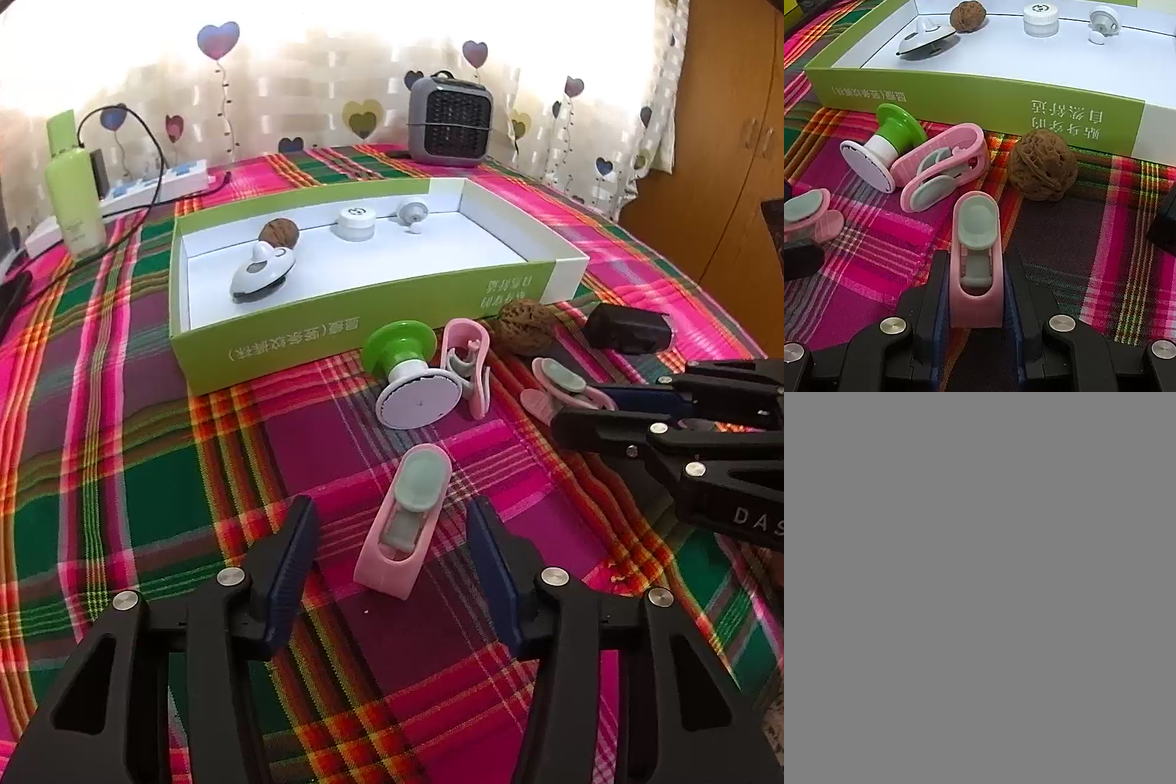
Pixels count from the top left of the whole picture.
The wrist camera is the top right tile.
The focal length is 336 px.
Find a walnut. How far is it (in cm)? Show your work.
Location: (1043, 165)
Edges: (1018, 139), (1065, 193)
Apparent size = sqrt((1065 - 1018)^2 + (193 - 139)^2) = 72 px
Real size ≈ 2.9 cm
Distance = focal length * real size / apparent size = 336 * 2.9 / 72 = 13.5 cm
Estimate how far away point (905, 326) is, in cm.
7.8
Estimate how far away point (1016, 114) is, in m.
0.16
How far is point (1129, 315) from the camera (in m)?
0.11
